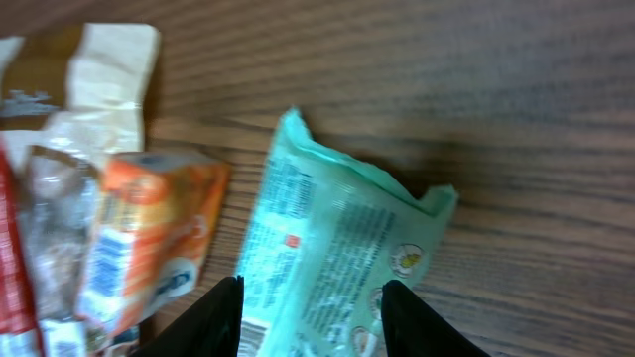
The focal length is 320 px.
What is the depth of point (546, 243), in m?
0.119
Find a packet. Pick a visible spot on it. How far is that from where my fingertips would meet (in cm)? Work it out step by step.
Where the fingertips would meet: at (314, 295), depth ≈ 9.5 cm
Packet: at (162, 187), depth ≈ 12.1 cm
Forward = object depth − fingertip depth = 12.1 − 9.5 = 2.6 cm
Right of the fingertips ≈ -5.7 cm
Down from the fingertips ≈ -3.1 cm
Straight-line distance = √(forward² + right² + down²) = √(2.6² + (-5.7)² + (-3.1)²) = 7.0 cm
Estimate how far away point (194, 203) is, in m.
0.145
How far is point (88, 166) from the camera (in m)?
0.168
